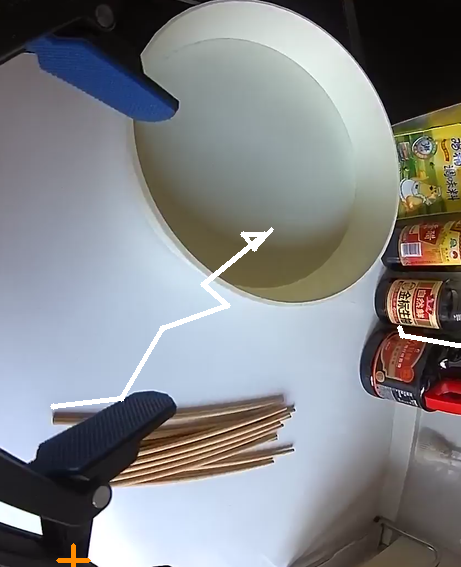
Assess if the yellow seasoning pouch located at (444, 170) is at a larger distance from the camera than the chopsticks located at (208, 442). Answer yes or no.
Yes
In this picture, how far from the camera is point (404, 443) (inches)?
17.6in
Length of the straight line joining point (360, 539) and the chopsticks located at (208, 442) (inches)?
15.4in
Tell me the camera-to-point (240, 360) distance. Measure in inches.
13.1in
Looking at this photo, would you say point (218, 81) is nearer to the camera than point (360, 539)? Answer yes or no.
Yes
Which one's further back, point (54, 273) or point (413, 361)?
Point (413, 361)
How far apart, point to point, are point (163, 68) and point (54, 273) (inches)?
7.9in
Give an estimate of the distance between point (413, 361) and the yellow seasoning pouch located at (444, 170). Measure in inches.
10.2in
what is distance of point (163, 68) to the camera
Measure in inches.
9.9in
